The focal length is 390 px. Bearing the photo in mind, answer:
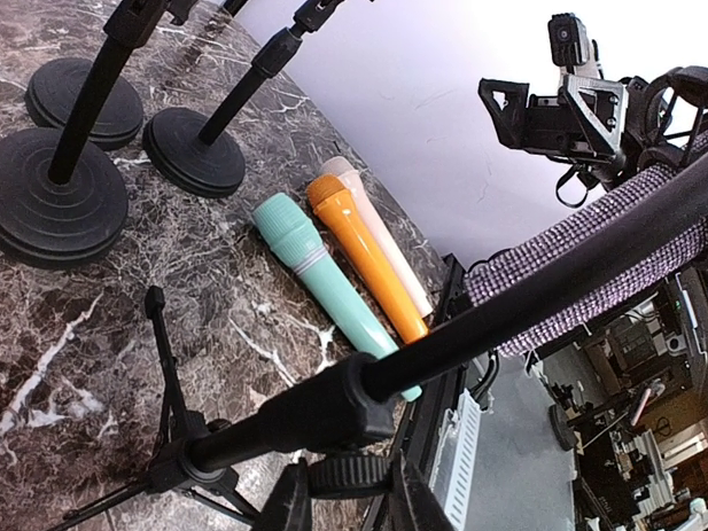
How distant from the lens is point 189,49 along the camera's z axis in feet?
1.49

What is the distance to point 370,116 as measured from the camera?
2.419 ft

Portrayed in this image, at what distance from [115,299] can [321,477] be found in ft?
0.63

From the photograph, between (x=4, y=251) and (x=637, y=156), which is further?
(x=637, y=156)

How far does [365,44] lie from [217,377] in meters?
0.68

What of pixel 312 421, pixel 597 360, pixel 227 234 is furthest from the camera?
pixel 597 360

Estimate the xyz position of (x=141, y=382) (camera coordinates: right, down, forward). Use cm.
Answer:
(-12.2, 6.7, 19.7)

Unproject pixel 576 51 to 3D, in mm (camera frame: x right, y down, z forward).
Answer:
(211, -202, 293)

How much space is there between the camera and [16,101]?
0.21 m

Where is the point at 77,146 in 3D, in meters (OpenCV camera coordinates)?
(-0.157, -0.069, 0.179)

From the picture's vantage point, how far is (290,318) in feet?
1.07

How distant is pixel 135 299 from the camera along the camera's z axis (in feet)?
0.73

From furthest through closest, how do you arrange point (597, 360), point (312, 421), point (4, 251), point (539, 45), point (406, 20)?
point (597, 360) → point (406, 20) → point (539, 45) → point (4, 251) → point (312, 421)

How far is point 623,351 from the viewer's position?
185.35 inches

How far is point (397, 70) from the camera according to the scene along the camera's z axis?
2.257 feet

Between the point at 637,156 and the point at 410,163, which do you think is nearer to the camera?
the point at 637,156

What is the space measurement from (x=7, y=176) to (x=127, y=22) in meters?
0.12

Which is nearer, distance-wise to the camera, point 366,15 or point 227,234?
point 227,234

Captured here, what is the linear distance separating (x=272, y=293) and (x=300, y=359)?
0.203 ft

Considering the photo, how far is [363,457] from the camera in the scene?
85 millimetres

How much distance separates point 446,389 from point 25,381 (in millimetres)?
432

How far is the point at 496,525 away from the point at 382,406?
1.368 feet

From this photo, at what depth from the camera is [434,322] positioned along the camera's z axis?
542mm
